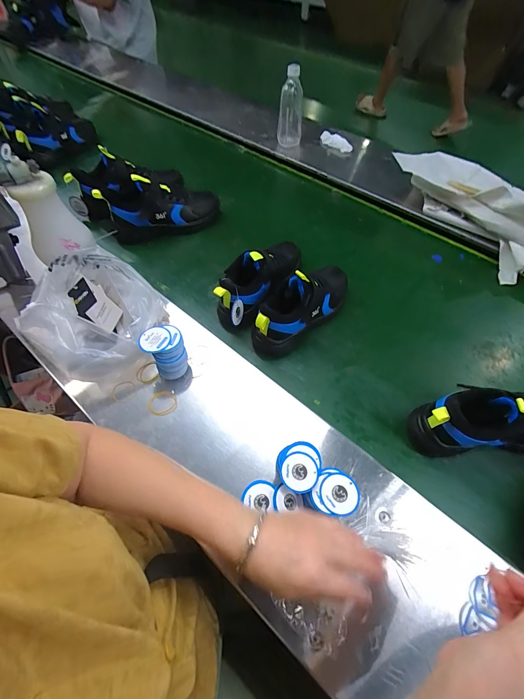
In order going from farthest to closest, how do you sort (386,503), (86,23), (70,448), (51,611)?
1. (86,23)
2. (386,503)
3. (70,448)
4. (51,611)

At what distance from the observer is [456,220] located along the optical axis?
672 mm

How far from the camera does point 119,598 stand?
0.23m

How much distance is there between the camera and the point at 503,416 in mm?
407

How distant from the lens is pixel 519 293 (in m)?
0.63

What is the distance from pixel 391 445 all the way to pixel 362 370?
13.5 centimetres

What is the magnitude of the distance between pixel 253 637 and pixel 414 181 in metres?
0.99

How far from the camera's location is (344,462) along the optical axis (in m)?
0.43

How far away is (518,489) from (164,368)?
0.57 m

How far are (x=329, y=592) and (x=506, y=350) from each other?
1.754ft

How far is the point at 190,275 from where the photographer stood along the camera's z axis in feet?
2.19

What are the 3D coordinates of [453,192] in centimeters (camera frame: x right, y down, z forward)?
(42.1, -34.5, 65.8)

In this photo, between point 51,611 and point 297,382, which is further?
point 297,382

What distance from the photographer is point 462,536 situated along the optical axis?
38.4cm

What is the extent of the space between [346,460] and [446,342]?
310mm

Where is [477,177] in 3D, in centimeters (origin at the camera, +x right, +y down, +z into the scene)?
(49.3, -39.4, 68.6)

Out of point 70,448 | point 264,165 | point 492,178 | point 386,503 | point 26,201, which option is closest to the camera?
point 70,448

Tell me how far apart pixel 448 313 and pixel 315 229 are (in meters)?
0.35

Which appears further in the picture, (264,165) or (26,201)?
(264,165)

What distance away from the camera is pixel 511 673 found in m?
0.20

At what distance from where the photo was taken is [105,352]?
459 millimetres

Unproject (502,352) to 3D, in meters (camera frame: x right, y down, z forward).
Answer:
(0.445, 0.005, 0.555)
